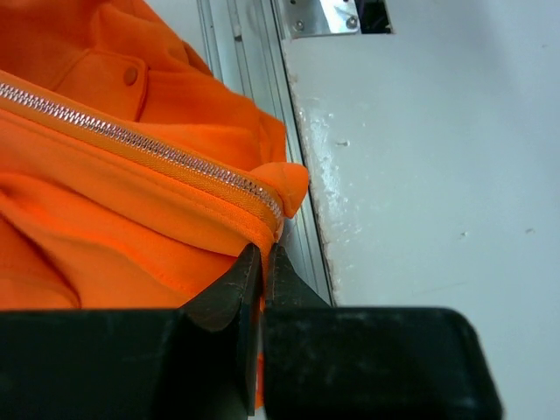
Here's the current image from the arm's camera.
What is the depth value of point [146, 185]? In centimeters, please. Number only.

15.0

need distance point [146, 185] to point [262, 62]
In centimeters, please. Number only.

25.6

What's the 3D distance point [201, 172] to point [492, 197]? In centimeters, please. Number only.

34.6

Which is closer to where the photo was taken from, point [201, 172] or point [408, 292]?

point [201, 172]

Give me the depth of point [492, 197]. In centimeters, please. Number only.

37.0

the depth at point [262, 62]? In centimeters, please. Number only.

35.8

